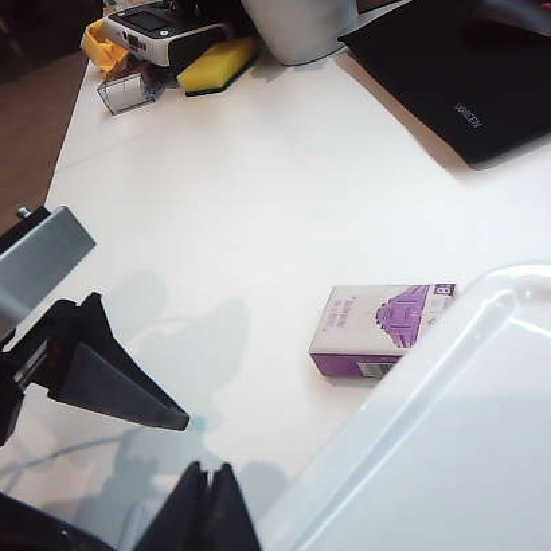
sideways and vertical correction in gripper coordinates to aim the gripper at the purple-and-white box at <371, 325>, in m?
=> right by 0.061, down by 0.130
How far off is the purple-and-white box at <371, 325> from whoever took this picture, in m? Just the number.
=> 0.337
